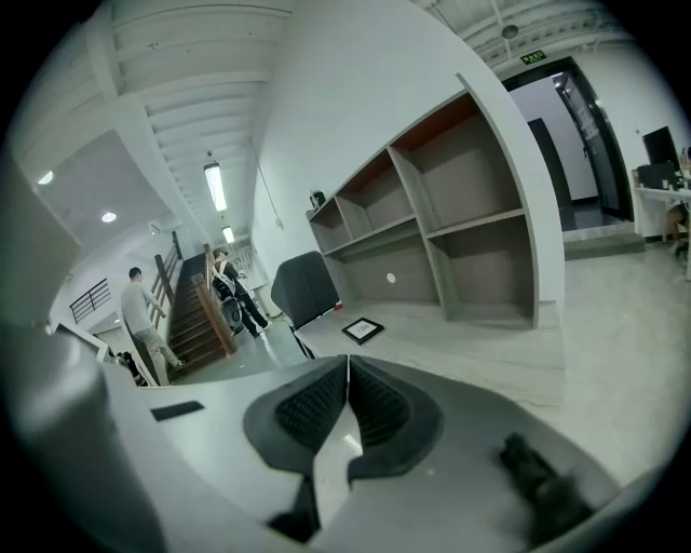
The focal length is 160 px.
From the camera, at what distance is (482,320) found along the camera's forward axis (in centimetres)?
38.8

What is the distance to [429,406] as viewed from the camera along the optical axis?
51 millimetres

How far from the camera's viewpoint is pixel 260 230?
9.057 feet

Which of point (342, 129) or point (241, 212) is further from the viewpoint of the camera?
point (241, 212)

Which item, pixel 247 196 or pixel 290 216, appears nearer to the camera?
pixel 290 216

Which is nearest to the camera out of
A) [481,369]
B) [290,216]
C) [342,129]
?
[481,369]

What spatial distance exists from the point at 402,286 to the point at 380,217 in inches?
12.83

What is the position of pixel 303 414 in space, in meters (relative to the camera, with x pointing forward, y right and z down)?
(0.066, -0.023, 0.069)

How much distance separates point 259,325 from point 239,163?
2674 mm

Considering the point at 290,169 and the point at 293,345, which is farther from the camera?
the point at 293,345

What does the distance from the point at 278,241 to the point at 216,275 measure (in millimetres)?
1123

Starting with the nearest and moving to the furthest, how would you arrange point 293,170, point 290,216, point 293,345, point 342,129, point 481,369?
point 481,369
point 342,129
point 293,170
point 290,216
point 293,345

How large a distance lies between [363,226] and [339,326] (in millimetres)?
468

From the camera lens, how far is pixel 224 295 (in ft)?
7.136

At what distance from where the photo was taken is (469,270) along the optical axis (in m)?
0.462

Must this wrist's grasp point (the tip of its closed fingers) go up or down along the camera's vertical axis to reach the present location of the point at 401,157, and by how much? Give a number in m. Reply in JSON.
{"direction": "up", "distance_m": 0.401}

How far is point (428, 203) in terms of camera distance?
0.447 metres

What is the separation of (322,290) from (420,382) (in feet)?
3.398

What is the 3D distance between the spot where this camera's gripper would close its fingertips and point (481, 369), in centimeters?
35.3

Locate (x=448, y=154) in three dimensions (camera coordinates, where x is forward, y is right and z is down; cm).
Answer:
(36.4, 28.9, -35.7)

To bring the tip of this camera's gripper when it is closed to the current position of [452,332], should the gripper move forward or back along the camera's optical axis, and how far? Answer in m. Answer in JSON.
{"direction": "forward", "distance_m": 0.303}

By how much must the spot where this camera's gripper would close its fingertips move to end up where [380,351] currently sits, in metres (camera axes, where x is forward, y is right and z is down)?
(0.360, 0.103, 0.172)

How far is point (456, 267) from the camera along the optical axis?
49.4 centimetres

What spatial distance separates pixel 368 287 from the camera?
933 millimetres

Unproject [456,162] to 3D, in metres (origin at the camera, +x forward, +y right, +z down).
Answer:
(0.360, 0.307, -0.330)

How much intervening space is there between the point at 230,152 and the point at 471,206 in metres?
2.769

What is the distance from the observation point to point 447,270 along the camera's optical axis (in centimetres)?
47.6
